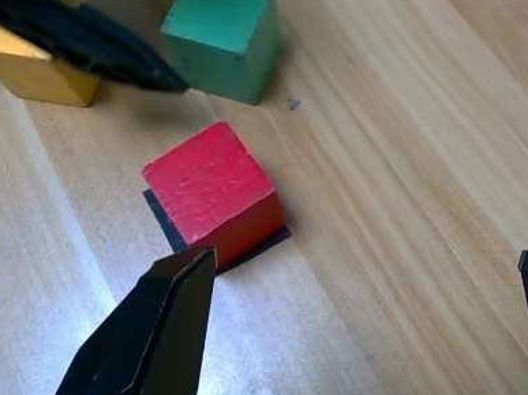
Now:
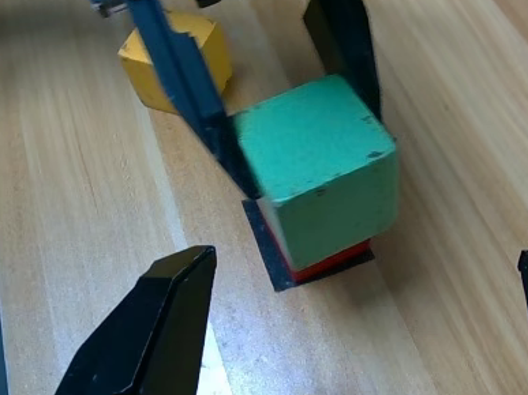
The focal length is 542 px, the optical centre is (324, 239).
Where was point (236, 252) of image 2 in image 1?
[145, 250]
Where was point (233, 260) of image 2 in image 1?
[143, 258]
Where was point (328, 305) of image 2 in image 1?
[249, 293]
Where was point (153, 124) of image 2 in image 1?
[32, 117]
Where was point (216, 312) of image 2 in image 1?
hidden
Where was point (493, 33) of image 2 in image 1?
out of view
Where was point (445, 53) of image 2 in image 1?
out of view
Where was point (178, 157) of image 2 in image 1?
[65, 151]
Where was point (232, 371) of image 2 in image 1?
hidden
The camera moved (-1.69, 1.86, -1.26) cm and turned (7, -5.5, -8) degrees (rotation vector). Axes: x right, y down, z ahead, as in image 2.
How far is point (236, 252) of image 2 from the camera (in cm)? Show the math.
In image 1: (145, 250)
Lens distortion: small
Without the rotation = (145, 250) rotated by (-7, 5.5, 8) degrees = (196, 294)
Disparity in y = 294 − 252 = 42 px
Pixels from centre = 294 − 239 = 55 px
Depth = (focal length × move down − pixels from centre × move ahead) ÷ disparity = (542 × 1.86 − 55 × (-1.26)) ÷ 42 = (1008.12 − (-69.3)) ÷ 42 = 1077.42 ÷ 42 = 25.7 cm
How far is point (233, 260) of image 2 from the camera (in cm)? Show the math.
In image 1: (143, 258)
Lens distortion: small
Without the rotation = (143, 258) rotated by (-7, 5.5, 8) degrees = (192, 302)
Disparity in y = 302 − 260 = 42 px
Pixels from centre = 302 − 239 = 63 px
Depth = (focal length × move down − pixels from centre × move ahead) ÷ disparity = (542 × 1.86 − 63 × (-1.26)) ÷ 42 = (1008.12 − (-79.38)) ÷ 42 = 1087.5 ÷ 42 = 25.9 cm
